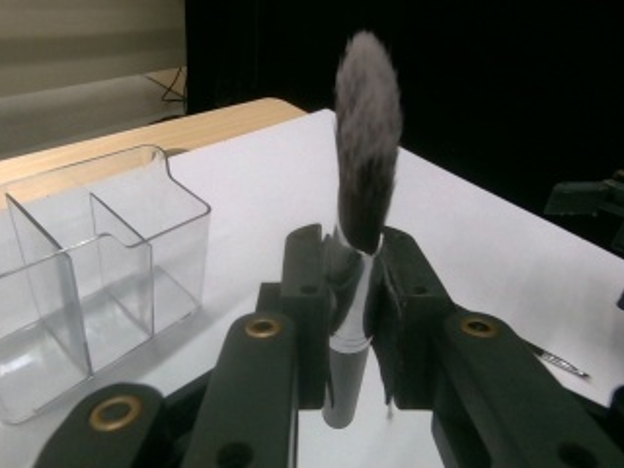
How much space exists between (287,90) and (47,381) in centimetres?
127.8

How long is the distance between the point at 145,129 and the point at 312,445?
42.1cm

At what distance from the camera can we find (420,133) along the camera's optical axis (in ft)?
3.468

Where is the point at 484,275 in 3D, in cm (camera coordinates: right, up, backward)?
(16.0, -3.9, -39.5)

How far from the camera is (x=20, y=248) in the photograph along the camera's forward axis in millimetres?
217

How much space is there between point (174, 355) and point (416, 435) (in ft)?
0.514

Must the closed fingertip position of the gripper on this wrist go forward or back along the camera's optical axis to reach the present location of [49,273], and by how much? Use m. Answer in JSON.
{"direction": "forward", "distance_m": 0.065}

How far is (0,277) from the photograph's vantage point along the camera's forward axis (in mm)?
162

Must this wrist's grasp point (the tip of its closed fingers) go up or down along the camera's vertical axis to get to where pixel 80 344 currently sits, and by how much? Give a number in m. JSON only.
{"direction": "down", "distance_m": 0.050}

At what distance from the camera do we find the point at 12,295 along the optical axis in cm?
17.0

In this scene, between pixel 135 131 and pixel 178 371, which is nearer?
pixel 178 371

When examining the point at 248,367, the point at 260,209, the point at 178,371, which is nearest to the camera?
the point at 248,367

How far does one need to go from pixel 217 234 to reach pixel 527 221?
14.01 inches

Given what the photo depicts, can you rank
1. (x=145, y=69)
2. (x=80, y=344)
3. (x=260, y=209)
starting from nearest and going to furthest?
1. (x=80, y=344)
2. (x=260, y=209)
3. (x=145, y=69)

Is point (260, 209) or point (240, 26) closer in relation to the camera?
point (260, 209)

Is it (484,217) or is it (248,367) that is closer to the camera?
(248,367)

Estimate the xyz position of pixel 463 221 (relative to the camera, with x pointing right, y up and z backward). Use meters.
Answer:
(0.164, 0.014, -0.462)

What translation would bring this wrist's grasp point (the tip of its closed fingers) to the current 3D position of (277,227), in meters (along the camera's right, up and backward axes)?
(-0.039, 0.014, -0.272)

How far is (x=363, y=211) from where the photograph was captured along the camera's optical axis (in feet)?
0.238

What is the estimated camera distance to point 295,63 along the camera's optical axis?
50.90 inches

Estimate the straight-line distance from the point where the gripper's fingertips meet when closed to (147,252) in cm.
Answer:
14.1

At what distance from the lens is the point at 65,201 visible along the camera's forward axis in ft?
0.752

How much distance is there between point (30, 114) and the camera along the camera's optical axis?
5.403 feet

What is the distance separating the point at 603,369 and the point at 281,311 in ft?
1.185

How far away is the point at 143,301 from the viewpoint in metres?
0.239

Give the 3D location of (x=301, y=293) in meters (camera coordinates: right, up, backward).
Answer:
(-0.002, -0.011, -0.078)
